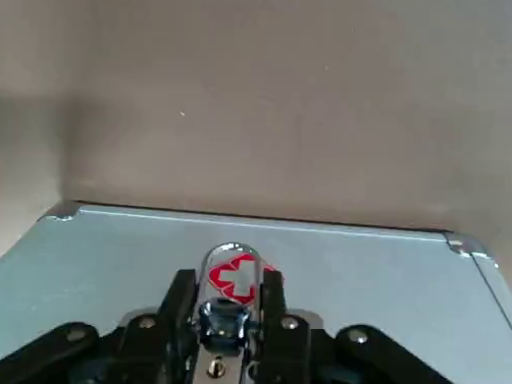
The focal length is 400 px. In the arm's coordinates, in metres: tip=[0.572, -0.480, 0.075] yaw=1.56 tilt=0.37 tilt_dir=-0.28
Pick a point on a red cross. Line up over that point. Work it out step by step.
Red cross: at (235, 276)
Where the gripper would land: (231, 287)
Error right in the image ≈ 0.000 m
Error up in the image ≈ -0.001 m
Image right, in the arm's axes = (cos(yaw), sin(yaw)) = (cos(1.56), sin(1.56)) = (0.011, 1.000)
Image up, in the arm's axes = (-sin(yaw), cos(yaw)) = (-1.000, 0.011)
Move = error right * image right + error up * image up = 0.000 * (0.011, 1.000) + (-0.001) * (-1.000, 0.011) = (0.001, 0.000) m
Target = tip + move = (0.572, -0.480) + (0.001, 0.000) = (0.573, -0.480) m
Length of the move = sqrt(0.001^2 + 0.000^2) = 0.001 m
Lined up to begin with (within 0.02 m)? 0.001 < 0.02, so yes
